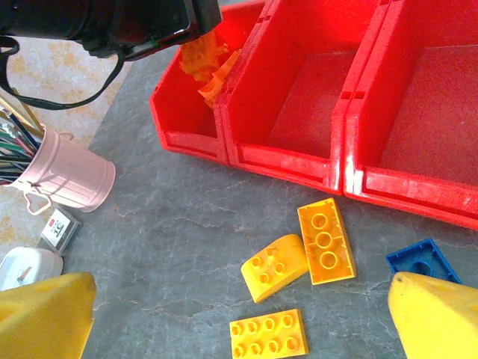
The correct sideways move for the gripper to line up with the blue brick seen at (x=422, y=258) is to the right.
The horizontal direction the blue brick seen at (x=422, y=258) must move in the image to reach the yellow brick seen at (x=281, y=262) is left.
